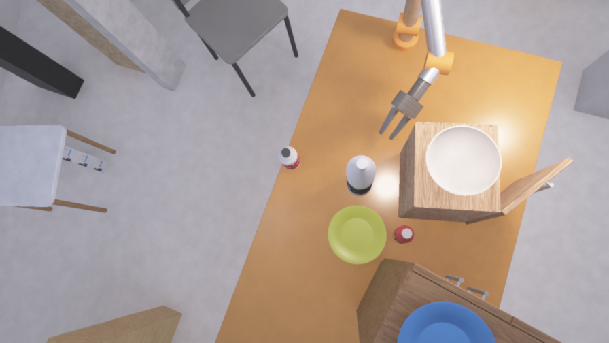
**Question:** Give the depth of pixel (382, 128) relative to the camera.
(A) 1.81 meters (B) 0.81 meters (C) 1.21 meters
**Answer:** C

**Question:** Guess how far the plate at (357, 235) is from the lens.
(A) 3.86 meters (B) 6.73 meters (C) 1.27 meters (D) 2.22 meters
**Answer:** C

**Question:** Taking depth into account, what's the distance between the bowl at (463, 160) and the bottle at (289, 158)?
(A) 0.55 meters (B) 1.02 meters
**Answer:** A

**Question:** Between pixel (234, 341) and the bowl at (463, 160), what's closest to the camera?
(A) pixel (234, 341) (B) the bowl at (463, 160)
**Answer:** B

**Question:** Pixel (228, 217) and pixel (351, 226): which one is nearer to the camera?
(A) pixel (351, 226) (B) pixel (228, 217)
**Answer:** A

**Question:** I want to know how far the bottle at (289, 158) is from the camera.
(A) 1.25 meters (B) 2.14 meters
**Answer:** A

